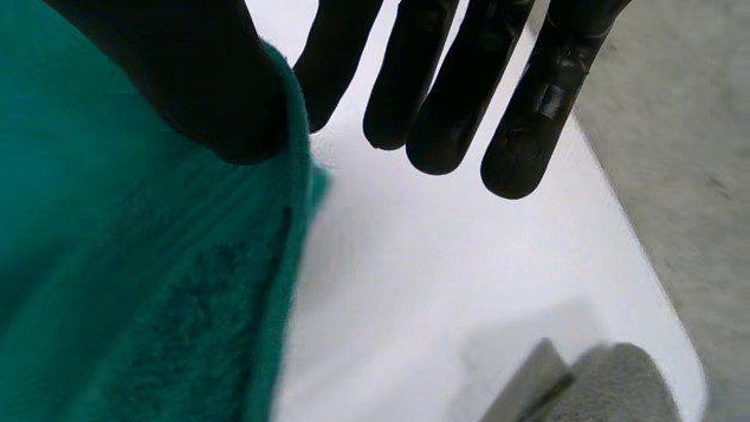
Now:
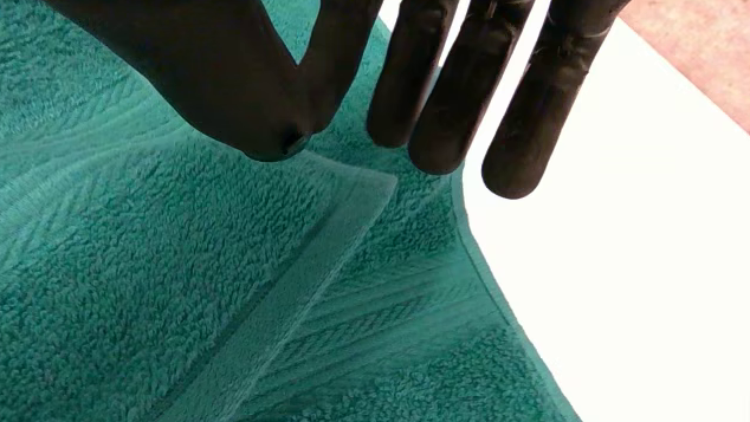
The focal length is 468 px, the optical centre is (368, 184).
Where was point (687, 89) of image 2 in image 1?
[587, 159]
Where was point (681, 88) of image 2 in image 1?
[582, 157]
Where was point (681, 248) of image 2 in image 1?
[499, 289]
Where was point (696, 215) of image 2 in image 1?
[527, 267]
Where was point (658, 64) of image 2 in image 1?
[571, 132]
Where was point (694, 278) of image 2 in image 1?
[497, 312]
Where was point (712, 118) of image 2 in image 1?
[595, 189]
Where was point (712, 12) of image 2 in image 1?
[624, 103]
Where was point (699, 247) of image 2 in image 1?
[515, 291]
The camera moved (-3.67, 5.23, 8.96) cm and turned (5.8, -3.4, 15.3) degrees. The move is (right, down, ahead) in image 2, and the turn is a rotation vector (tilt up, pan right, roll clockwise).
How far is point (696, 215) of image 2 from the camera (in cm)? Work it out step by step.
Same point in image 1: (527, 267)
Lens distortion: small
With the camera's turn undone = (527, 267) rotated by (-5.8, 3.4, -15.3) degrees = (585, 268)
Parallax in x = 585 − 696 = -111 px
Pixels from centre = 585 − 368 = 217 px
Depth = (focal length × move right − pixels from centre × move ahead) ÷ parallax = (468 × (-3.67) − 217 × 8.96) ÷ (-111) = (-1717.56 − 1944.32) ÷ (-111) = -3661.88 ÷ (-111) = 33.0 cm
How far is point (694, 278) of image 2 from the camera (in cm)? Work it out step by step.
Same point in image 1: (497, 312)
Lens distortion: small
With the camera's turn undone = (497, 312) rotated by (-5.8, 3.4, -15.3) degrees = (569, 322)
Parallax in x = 569 − 694 = -125 px
Pixels from centre = 569 − 368 = 201 px
Depth = (focal length × move right − pixels from centre × move ahead) ÷ parallax = (468 × (-3.67) − 201 × 8.96) ÷ (-125) = (-1717.56 − 1800.96) ÷ (-125) = -3518.52 ÷ (-125) = 28.1 cm
